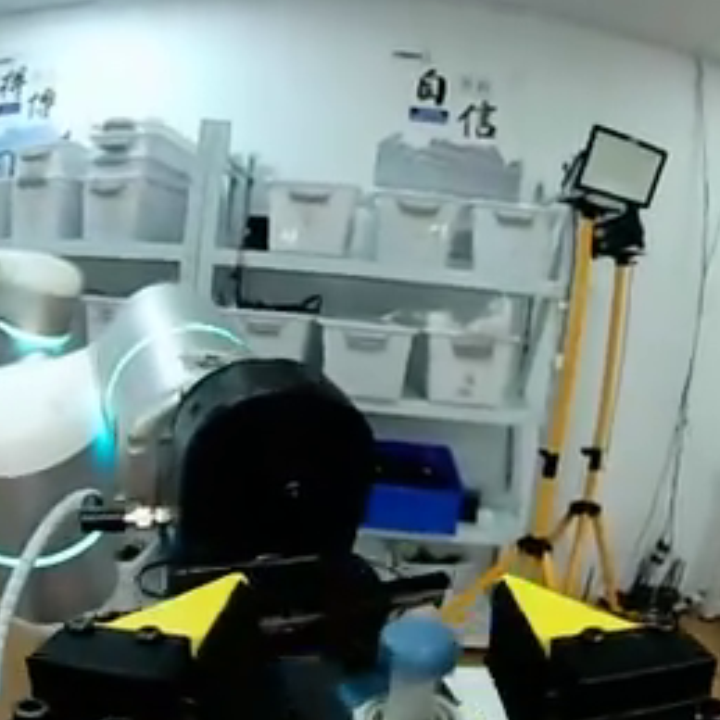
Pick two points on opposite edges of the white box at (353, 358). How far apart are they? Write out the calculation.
Actual size ≈ 24.9 cm
Endpoints: (323, 356), (406, 363)
Size in the image = √((406 − 323)² + (363 − 356)²) = 83 px
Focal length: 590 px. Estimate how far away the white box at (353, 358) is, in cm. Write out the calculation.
Depth = focal length × actual size ÷ size in the image = 590 × 24.9 ÷ 83 = 177.0 cm
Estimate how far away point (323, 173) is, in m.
2.276
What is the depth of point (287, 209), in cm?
176.2
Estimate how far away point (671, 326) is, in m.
2.351
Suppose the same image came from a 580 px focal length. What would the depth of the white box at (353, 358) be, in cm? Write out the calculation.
Depth = focal length × actual size ÷ size in the image = 580 × 24.9 ÷ 83 = 174.0 cm
